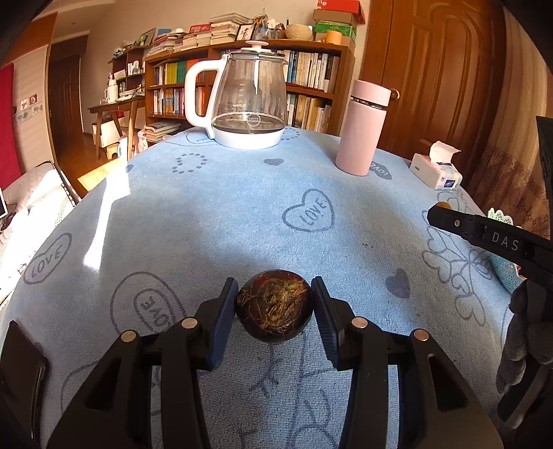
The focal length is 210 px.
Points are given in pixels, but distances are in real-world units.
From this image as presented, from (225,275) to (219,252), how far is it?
2.4 centimetres

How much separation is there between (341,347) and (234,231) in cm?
15.6

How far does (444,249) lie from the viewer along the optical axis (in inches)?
8.75

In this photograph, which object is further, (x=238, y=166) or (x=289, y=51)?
(x=289, y=51)

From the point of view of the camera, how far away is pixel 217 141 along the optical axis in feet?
1.234

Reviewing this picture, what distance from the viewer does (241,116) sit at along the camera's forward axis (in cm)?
32.8

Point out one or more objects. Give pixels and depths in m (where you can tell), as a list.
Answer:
- glass kettle [248, 100]
- pink flask [363, 128]: 0.291 m
- tissue pack [438, 169]: 0.348 m
- blue cloth [242, 215]: 0.222 m
- dark brown round fruit [274, 311]: 0.098 m

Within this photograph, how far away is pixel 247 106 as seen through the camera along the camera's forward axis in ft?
1.065

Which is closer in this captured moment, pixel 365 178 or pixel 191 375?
pixel 191 375

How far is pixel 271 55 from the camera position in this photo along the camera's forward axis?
0.903 ft

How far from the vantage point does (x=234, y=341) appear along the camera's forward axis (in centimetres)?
12.5

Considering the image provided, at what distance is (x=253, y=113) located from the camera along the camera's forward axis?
329 mm

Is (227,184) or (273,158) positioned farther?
(273,158)

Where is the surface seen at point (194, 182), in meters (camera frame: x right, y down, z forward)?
(-0.102, -0.057, 0.252)

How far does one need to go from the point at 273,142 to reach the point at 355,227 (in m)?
0.237

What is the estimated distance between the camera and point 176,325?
7.2cm

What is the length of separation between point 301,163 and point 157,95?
1.806 meters

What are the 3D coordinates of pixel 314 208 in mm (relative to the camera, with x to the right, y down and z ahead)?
(48, -23, 249)
